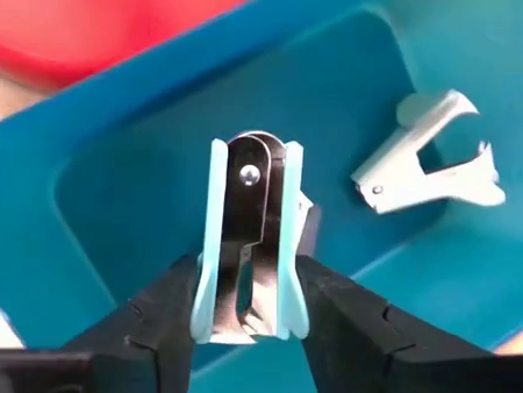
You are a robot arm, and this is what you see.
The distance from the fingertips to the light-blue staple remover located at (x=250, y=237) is 2.0 centimeters.
